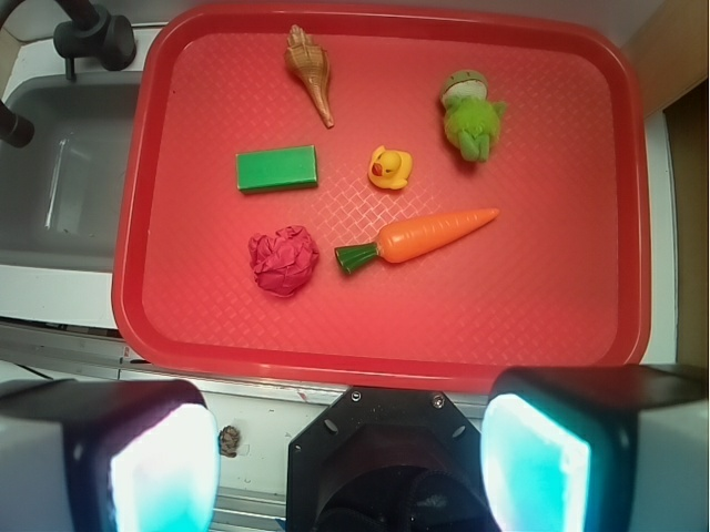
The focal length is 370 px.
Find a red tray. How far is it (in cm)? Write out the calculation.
Position in the image: (154, 323)
Opposite edges: (127, 180), (645, 214)
Apparent span = √((645 − 127)² + (214 − 180)²) = 519 px
Actual span ≈ 40.9 cm
Depth = focal length × actual span / apparent span = 370 × 40.9 / 519 = 29.2 cm
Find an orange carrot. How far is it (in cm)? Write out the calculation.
Position in the image: (423, 237)
Opposite edges: (336, 258), (494, 218)
Apparent span = √((494 − 336)² + (258 − 218)²) = 163 px
Actual span ≈ 12.4 cm
Depth = focal length × actual span / apparent span = 370 × 12.4 / 163 = 28.1 cm
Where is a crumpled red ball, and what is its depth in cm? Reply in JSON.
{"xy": [282, 259], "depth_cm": 24.3}
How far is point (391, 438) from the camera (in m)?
0.234
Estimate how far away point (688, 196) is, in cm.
27.6
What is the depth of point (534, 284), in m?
0.276
